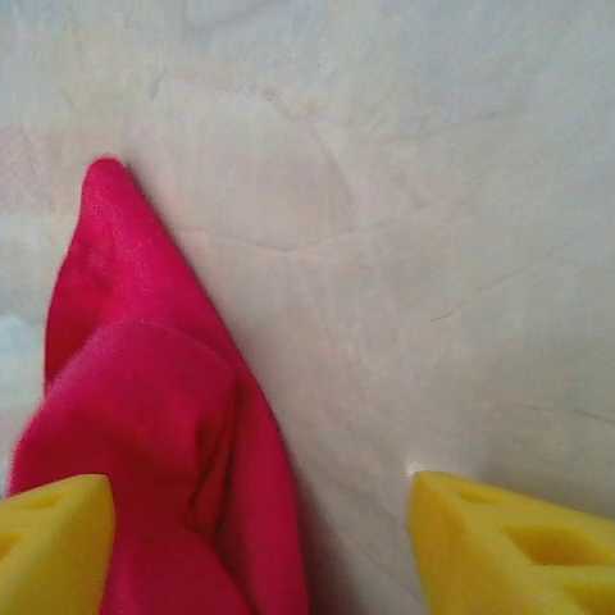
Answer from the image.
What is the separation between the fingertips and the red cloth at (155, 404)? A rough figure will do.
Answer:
around 0.05 meters
